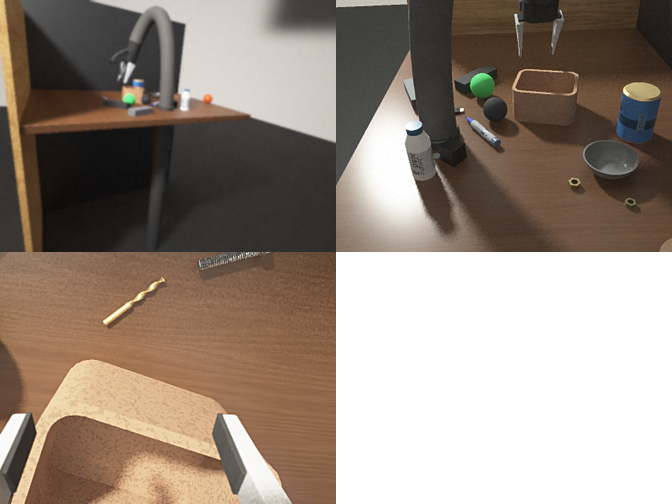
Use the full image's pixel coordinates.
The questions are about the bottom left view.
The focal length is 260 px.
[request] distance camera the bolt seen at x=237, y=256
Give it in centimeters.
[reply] 18.5cm
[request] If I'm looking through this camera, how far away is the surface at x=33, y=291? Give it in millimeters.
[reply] 175mm
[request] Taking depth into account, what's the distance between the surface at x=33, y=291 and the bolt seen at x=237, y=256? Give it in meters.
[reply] 0.153m
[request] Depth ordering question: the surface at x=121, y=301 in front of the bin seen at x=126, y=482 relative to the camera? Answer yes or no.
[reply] yes
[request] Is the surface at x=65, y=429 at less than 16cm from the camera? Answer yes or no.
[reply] no
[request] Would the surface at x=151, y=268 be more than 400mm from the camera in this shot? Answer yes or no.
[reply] no
